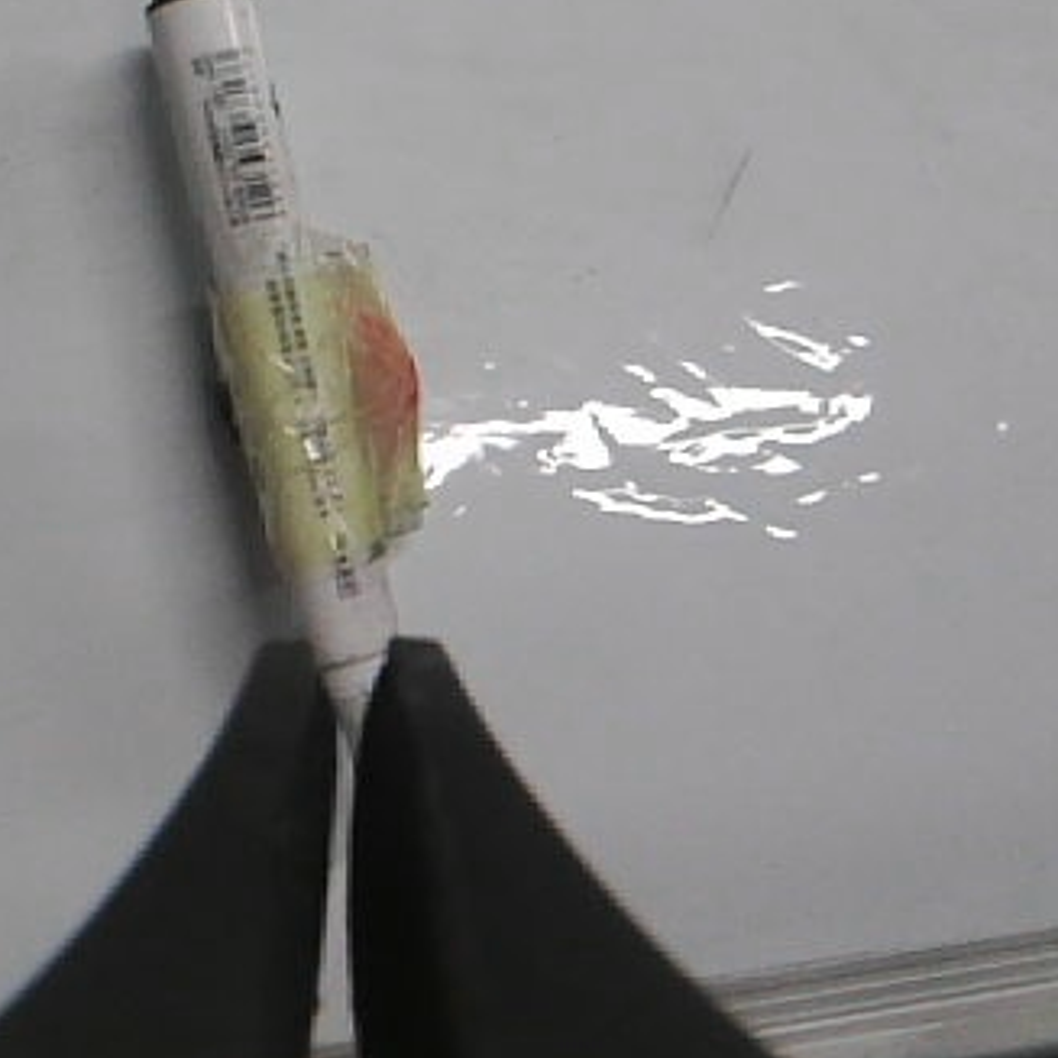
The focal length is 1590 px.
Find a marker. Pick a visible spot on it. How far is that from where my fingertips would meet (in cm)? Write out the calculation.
Where the fingertips would meet: pixel (343, 757), depth ≈ 11.6 cm
Marker: pixel (276, 338), depth ≈ 22.9 cm
Forward = object depth - fingertip depth = 22.9 - 11.6 = 11.3 cm
Right of the fingertips ≈ -1.0 cm
Down from the fingertips ≈ -2.8 cm
Straight-line distance = √(forward² + right² + down²) = √(11.3² + (-1.0)² + (-2.8)²) = 11.7 cm
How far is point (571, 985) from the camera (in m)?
0.073
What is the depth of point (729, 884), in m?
0.259
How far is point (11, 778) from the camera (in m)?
0.250
